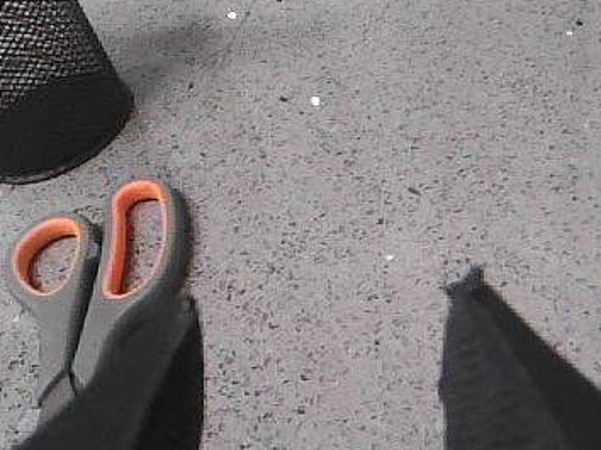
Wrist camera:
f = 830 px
the scissors located at (90, 311) lateral position vs fingertips (centimeters; positive means right) ... -8.8
the scissors located at (90, 311) depth (from camera) (centimeters) ... 32.1
